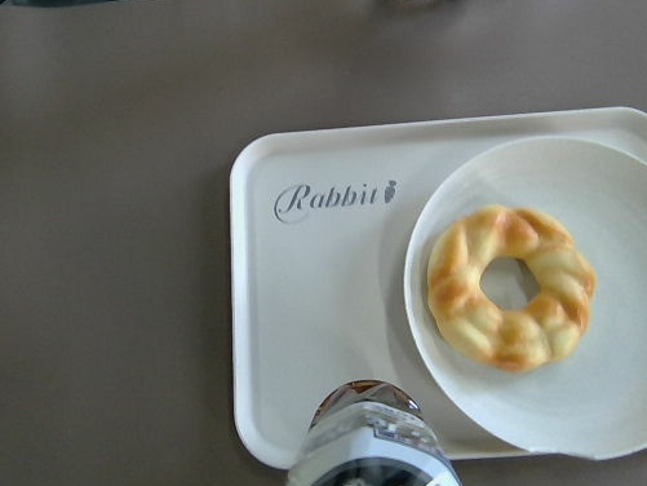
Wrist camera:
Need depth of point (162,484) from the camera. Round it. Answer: around 39 centimeters
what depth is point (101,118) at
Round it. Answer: around 45 centimeters
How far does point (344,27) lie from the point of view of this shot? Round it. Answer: around 46 centimeters
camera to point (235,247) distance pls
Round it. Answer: around 42 centimeters
